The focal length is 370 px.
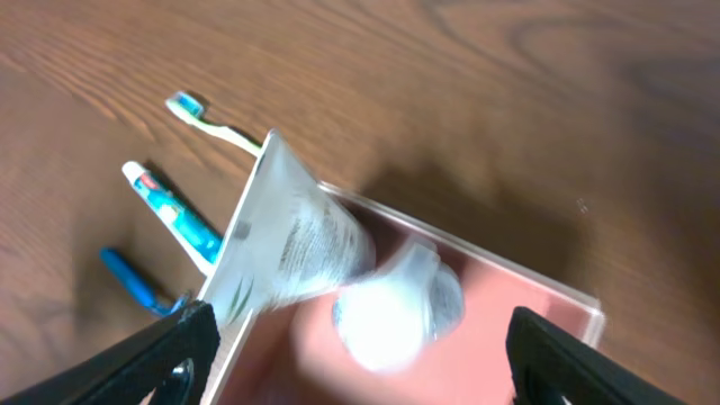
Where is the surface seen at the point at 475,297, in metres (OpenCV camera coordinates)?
(0.098, 0.080, 0.299)

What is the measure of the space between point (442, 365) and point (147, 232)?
311mm

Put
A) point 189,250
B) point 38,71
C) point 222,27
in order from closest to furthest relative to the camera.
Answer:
point 189,250, point 222,27, point 38,71

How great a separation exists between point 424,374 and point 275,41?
1.162ft

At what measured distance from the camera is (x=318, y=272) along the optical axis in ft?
0.657

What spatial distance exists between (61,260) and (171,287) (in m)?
0.140

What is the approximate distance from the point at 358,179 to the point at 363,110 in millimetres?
68

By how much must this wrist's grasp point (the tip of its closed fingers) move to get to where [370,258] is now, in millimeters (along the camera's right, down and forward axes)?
(12, 12, 202)

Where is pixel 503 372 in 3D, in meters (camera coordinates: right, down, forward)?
(0.115, 0.135, 0.285)

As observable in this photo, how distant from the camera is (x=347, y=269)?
0.240 metres

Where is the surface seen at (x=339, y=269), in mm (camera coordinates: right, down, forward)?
(-11, 43, 227)

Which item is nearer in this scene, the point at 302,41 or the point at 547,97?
the point at 547,97

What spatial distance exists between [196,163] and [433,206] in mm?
244

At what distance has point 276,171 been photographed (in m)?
0.134

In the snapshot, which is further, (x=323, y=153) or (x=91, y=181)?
(x=91, y=181)

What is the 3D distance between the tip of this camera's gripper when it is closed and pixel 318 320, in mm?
240

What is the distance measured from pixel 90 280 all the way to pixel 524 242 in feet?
1.395

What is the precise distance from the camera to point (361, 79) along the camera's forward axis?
359 mm

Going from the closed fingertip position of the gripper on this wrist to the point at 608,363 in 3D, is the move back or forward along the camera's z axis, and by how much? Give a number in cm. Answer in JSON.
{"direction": "back", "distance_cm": 3.2}

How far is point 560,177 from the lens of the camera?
30.7 centimetres

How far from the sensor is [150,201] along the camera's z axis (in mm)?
359

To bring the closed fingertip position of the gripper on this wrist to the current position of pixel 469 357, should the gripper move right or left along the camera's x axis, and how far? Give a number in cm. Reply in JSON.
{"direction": "right", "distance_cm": 9.1}

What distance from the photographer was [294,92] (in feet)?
1.216

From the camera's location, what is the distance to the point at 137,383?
0.211 feet

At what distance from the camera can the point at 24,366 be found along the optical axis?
0.372 m

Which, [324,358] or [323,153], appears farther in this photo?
[323,153]

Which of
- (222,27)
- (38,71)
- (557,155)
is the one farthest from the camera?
(38,71)
